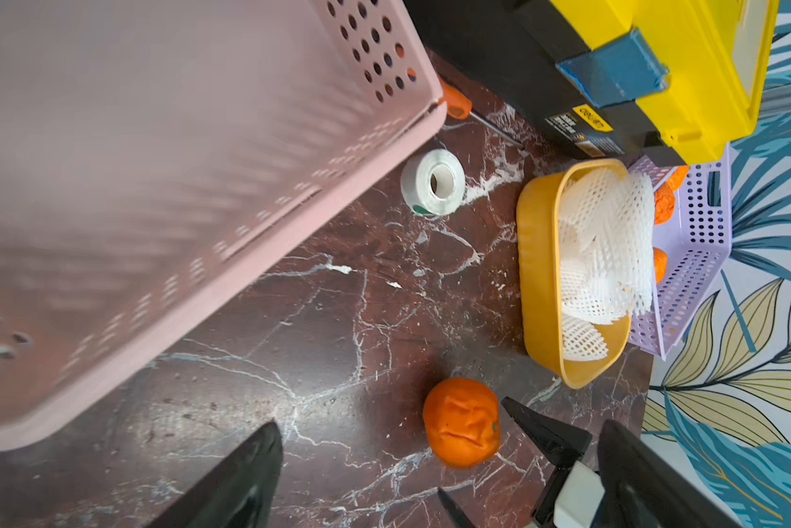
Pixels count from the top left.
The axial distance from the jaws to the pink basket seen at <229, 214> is 5.5 inches.
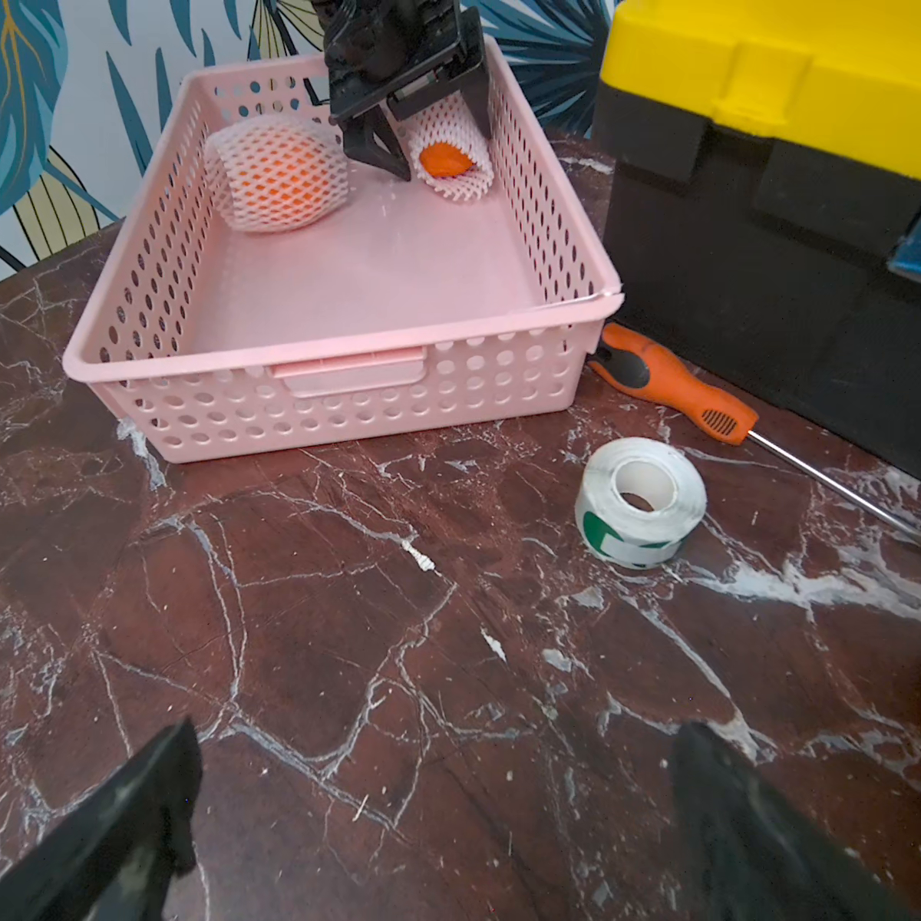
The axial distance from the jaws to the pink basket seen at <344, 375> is 6.6 inches.
